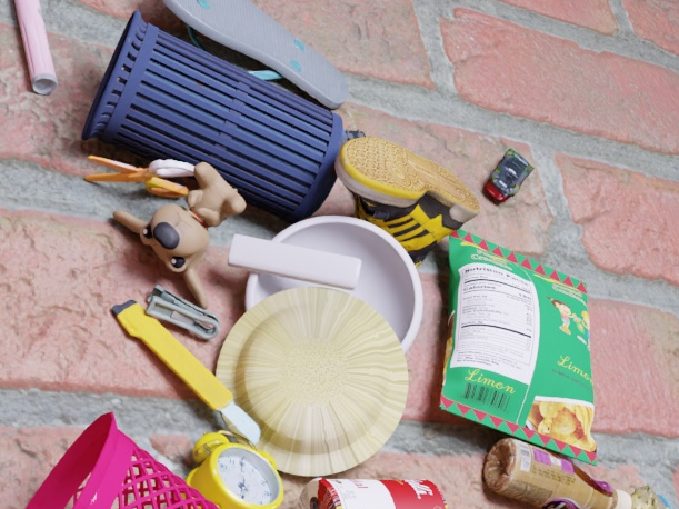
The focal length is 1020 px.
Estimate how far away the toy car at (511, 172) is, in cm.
131.9
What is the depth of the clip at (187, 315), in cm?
98.4
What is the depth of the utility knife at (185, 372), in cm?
95.5
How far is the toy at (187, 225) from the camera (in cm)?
99.4
